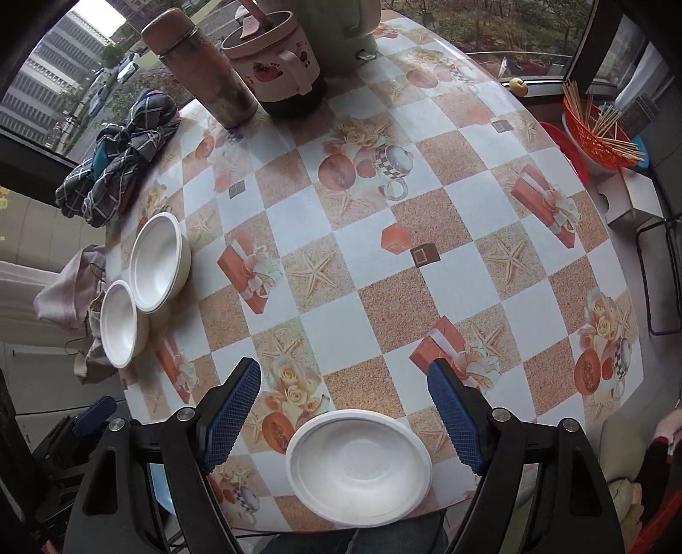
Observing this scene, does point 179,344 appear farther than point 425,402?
Yes

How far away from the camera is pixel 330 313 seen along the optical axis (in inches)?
9.65

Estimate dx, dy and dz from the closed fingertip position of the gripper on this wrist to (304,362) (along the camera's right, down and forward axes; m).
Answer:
(-0.038, 0.034, 0.118)

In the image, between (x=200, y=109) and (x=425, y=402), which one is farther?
(x=200, y=109)

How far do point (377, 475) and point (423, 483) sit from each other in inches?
1.87

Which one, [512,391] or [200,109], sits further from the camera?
[200,109]

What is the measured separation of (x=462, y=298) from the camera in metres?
0.209

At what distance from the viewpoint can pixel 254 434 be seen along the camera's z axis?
9.89 inches

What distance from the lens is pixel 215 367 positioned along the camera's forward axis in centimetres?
27.1

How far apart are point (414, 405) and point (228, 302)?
22.0cm

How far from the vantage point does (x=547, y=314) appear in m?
0.186

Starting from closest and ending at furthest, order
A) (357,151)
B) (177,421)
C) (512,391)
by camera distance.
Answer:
1. (177,421)
2. (512,391)
3. (357,151)

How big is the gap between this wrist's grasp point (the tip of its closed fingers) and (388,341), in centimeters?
10.0

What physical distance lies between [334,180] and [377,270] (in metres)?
0.109

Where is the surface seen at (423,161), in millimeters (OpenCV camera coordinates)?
(85, -135, 244)

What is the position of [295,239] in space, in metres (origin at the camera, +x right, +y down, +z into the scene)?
(-0.049, -0.052, 0.265)

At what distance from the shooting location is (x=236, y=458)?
0.254m

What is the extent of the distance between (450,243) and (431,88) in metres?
0.217

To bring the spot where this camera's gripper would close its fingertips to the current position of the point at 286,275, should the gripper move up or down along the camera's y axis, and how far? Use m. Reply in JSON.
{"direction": "up", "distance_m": 0.051}

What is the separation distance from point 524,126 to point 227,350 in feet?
1.466

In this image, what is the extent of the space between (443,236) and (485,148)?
0.415 ft

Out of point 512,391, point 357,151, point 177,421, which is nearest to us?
point 177,421

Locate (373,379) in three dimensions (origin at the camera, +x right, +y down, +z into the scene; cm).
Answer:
(2.7, 7.9, 22.2)

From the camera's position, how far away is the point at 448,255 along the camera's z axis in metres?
0.220

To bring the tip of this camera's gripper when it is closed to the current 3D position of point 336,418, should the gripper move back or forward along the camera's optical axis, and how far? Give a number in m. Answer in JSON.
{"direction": "forward", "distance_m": 0.062}

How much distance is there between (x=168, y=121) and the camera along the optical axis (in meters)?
0.316

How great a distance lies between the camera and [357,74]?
0.273 m
